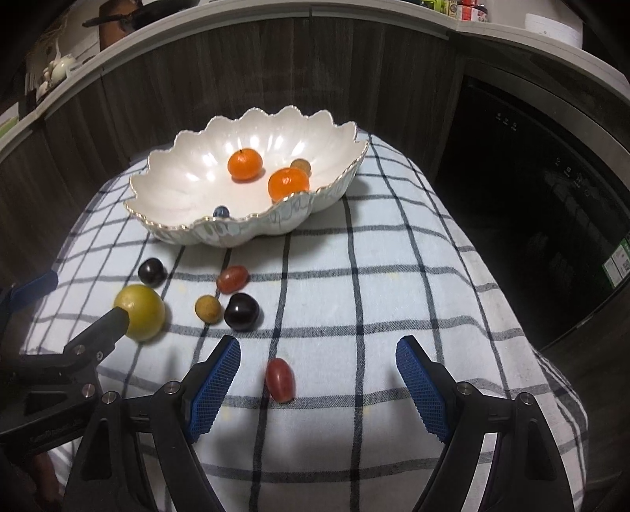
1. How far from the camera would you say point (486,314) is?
Approximately 0.179 metres
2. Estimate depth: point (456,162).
Approximately 0.561 metres
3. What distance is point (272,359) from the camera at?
Approximately 0.156 metres
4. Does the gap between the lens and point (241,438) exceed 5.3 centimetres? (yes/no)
Yes
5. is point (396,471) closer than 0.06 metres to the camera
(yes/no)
No
